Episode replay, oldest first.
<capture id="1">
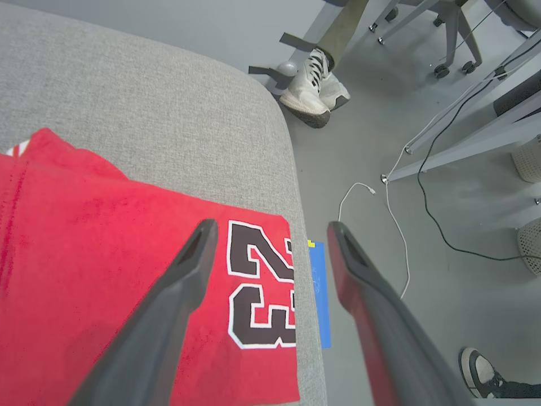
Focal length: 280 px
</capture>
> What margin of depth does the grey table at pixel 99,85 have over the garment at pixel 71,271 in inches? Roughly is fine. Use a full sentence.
From the viewpoint, the grey table at pixel 99,85 is farther than the garment at pixel 71,271 by approximately 3 inches.
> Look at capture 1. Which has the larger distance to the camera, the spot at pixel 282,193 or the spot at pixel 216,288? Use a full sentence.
Of the spot at pixel 282,193 and the spot at pixel 216,288, the camera is farther from the spot at pixel 282,193.
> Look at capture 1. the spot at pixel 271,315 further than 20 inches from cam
nope
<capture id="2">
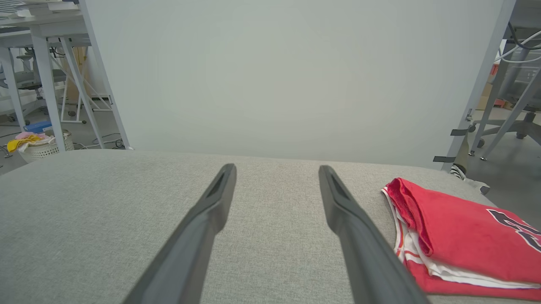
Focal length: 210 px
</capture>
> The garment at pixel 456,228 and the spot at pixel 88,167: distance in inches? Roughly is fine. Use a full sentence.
In the real scene, the garment at pixel 456,228 and the spot at pixel 88,167 are separated by 27 inches, point to point.
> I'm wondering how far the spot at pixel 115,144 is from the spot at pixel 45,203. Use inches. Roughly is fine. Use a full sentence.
The 3D distance between the spot at pixel 45,203 and the spot at pixel 115,144 comes to 56 inches.
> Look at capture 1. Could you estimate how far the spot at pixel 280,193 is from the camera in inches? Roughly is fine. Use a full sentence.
In camera coordinates, the spot at pixel 280,193 has a depth of 12 inches.
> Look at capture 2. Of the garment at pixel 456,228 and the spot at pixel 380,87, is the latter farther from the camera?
yep
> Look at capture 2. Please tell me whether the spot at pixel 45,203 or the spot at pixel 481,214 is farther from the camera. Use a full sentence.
Of the spot at pixel 45,203 and the spot at pixel 481,214, the one with the larger depth is the spot at pixel 45,203.
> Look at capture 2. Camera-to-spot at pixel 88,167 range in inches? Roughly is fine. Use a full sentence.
The spot at pixel 88,167 has a depth from the camera of 18 inches.
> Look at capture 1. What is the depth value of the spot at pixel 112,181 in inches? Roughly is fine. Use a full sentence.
Along the camera's viewing axis, the spot at pixel 112,181 is 7 inches out.
